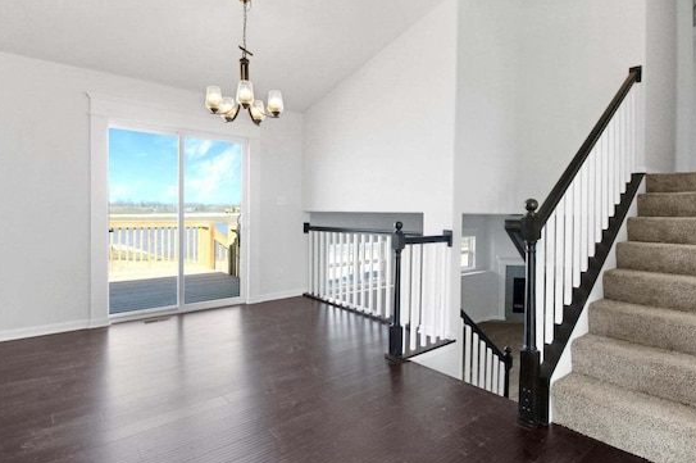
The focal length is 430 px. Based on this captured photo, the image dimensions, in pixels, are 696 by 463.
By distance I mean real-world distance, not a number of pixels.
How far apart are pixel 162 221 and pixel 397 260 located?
285 cm

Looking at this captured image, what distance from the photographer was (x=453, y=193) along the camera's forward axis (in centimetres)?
400

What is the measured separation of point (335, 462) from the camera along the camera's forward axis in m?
2.15

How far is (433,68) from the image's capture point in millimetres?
4137

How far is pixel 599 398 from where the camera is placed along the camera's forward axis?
2338 millimetres

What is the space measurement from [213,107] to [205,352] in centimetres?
201

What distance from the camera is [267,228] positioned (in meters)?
5.49

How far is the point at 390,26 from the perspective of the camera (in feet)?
14.0

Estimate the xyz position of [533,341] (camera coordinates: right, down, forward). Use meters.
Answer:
(1.09, 0.65, 2.54)

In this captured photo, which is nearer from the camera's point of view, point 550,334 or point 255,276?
point 550,334

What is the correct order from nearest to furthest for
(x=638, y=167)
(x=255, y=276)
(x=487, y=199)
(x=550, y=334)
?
(x=550, y=334) → (x=638, y=167) → (x=487, y=199) → (x=255, y=276)

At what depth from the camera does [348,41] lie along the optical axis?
14.5 ft

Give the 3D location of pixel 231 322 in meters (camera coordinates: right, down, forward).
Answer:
(-1.23, 0.96, 4.51)

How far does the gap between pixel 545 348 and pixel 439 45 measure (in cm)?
289

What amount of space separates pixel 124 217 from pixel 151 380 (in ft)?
7.40

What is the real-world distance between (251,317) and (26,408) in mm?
2278

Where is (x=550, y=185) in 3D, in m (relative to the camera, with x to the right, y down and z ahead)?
(2.16, -0.49, 4.60)

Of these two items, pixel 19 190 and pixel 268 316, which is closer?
pixel 19 190

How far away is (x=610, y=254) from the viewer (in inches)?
122

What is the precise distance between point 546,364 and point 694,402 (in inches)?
26.8

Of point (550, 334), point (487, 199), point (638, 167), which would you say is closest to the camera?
point (550, 334)

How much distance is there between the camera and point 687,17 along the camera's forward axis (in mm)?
4678

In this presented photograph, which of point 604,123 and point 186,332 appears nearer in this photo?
point 604,123
